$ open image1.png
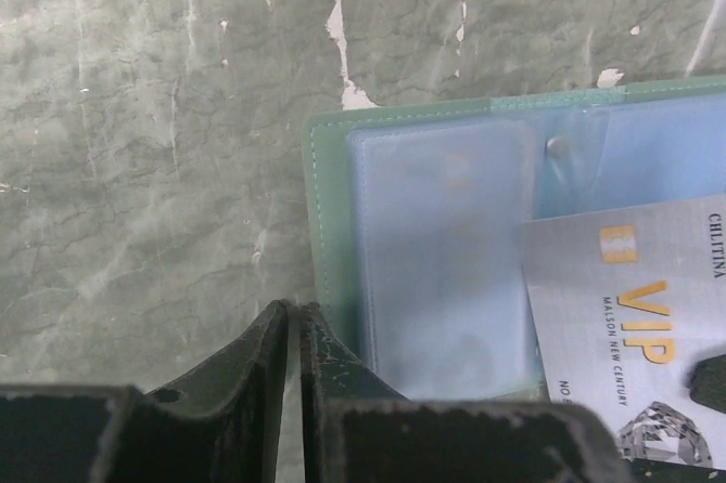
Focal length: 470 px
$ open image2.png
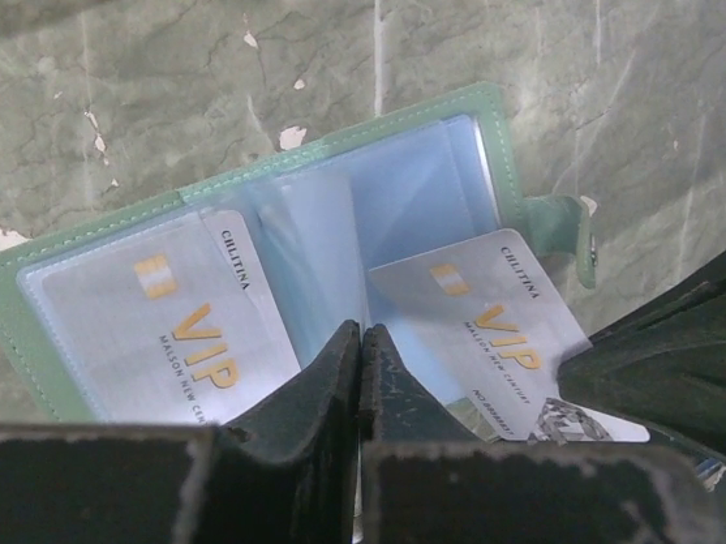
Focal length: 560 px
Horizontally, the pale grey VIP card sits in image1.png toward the right.
